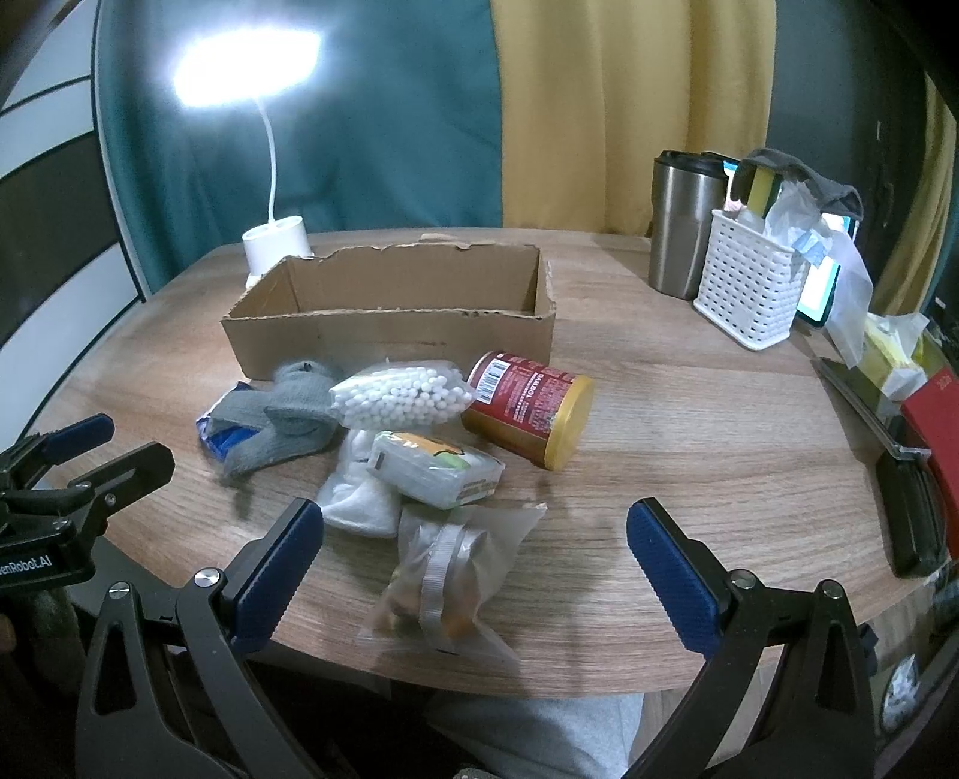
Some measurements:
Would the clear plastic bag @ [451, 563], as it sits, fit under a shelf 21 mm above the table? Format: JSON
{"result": false}

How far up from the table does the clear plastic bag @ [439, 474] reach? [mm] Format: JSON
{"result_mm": 57}

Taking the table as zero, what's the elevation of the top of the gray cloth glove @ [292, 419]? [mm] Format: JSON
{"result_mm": 56}

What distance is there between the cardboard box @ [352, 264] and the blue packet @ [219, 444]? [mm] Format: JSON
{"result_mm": 203}

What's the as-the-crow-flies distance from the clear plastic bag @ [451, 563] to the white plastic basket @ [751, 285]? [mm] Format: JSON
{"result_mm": 344}

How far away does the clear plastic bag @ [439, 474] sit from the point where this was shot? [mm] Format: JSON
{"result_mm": 154}

